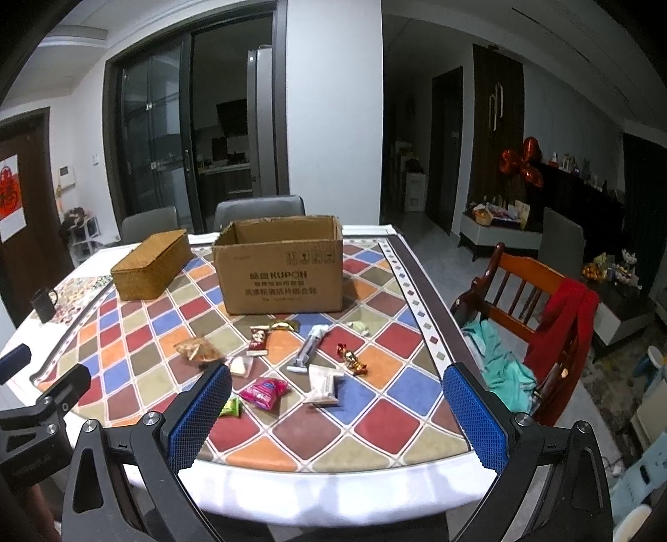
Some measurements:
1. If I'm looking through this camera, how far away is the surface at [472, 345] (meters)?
Approx. 0.602m.
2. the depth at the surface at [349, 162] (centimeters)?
Approx. 147.5cm.
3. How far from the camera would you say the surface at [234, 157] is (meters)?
Approx. 3.311m.
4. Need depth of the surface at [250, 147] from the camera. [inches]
Approx. 63.2in.
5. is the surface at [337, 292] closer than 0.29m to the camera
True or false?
False.
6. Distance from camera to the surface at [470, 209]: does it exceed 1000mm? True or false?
True.
